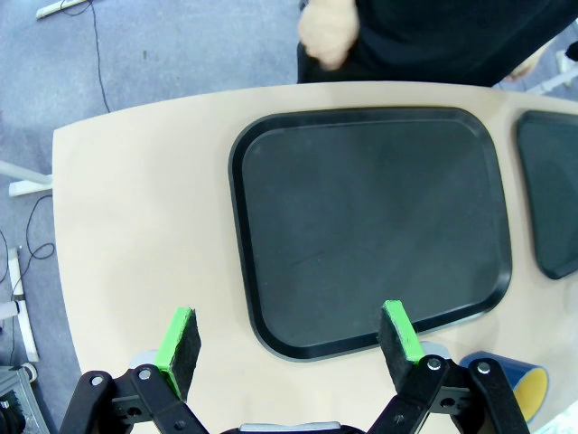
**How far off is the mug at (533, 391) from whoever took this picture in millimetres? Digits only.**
274

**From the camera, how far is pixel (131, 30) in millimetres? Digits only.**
1188

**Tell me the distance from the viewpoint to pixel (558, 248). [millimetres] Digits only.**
395

